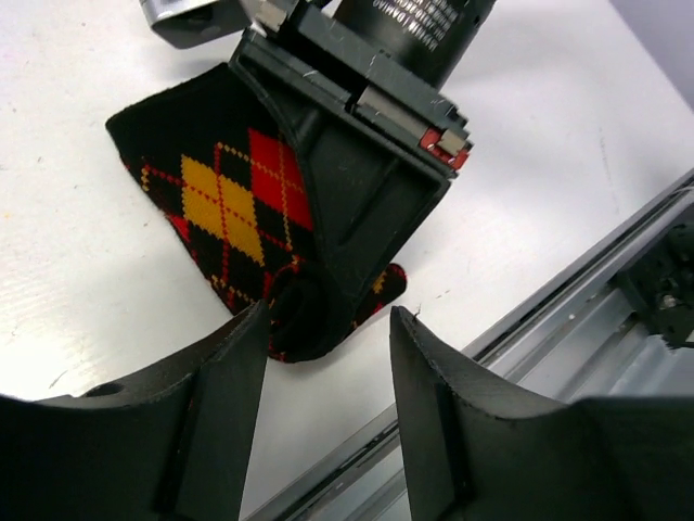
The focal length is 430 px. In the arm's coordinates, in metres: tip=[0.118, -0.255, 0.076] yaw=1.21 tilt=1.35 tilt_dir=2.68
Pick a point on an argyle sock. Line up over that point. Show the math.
Argyle sock: pixel (216, 195)
Going straight down, the gripper lands at: (297, 336)
Offset right in the picture ≈ -0.041 m
Offset up in the picture ≈ 0.066 m
Picture right, in the arm's axes = (cos(yaw), sin(yaw)) = (cos(1.21), sin(1.21)) = (0.353, 0.936)
Picture up, in the arm's axes = (-sin(yaw), cos(yaw)) = (-0.936, 0.353)
Move = offset right × picture right + offset up × picture up = -0.041 × (0.353, 0.936) + 0.066 × (-0.936, 0.353) = (-0.076, -0.015) m
Goal = tip + move = (0.118, -0.255) + (-0.076, -0.015) = (0.042, -0.270) m
Distance to move = √((-0.076)² + (-0.015)²) = 0.077 m
Lined up before the move (within 0.02 m)? 0.077 ≥ 0.02, so no
